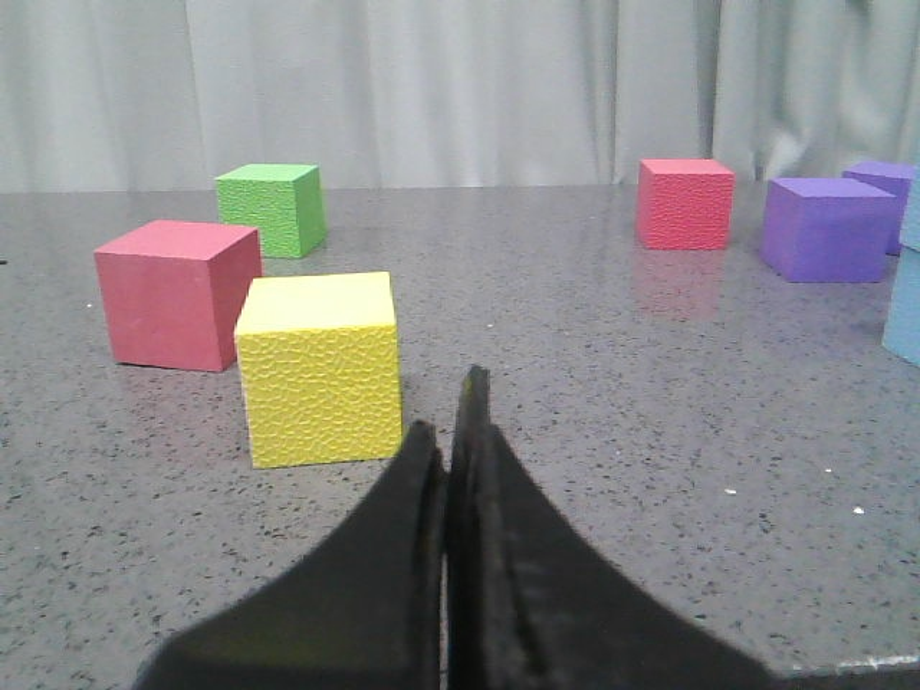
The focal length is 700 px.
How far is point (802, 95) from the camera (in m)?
0.77
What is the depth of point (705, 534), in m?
0.25
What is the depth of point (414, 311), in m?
0.44
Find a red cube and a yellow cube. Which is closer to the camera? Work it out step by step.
Red cube: pixel (174, 276), depth ≈ 34.4 cm
Yellow cube: pixel (318, 351), depth ≈ 26.7 cm
Compare the depths: 26.7 < 34.4
Closer to the camera: yellow cube
